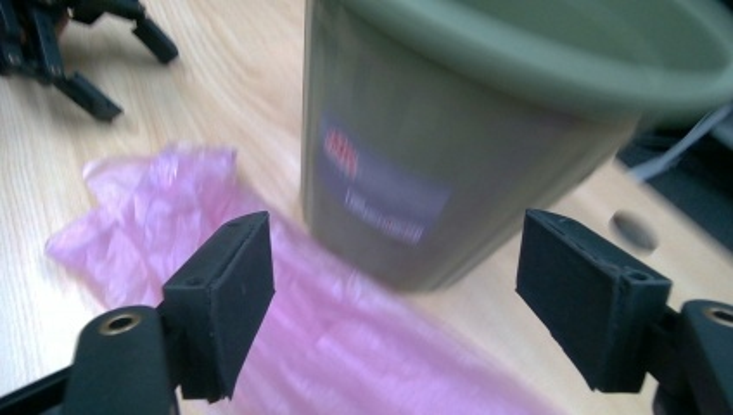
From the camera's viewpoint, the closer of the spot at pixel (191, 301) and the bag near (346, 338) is the spot at pixel (191, 301).
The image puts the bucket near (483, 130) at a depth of 5.8 in.
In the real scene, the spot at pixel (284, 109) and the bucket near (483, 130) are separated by 10.3 in, point to point.
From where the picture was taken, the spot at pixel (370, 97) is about 6.3 in away.
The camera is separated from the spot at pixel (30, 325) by 8.2 in.
